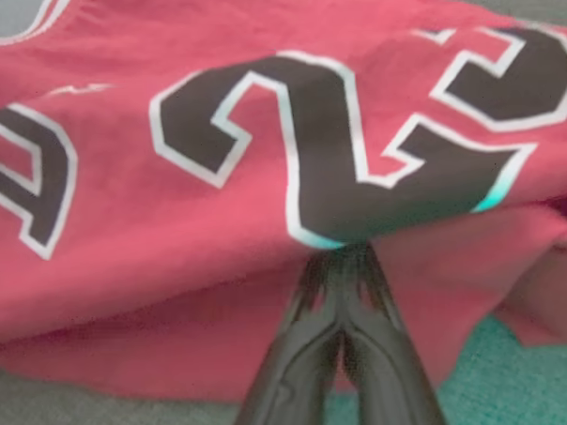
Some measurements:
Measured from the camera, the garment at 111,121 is 0.111 metres away.
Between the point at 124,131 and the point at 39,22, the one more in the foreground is the point at 124,131.
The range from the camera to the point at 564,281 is 0.095 metres.
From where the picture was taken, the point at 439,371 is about 0.099 metres away.
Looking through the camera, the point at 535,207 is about 0.087 metres away.
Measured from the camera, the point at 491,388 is 0.103 metres away.
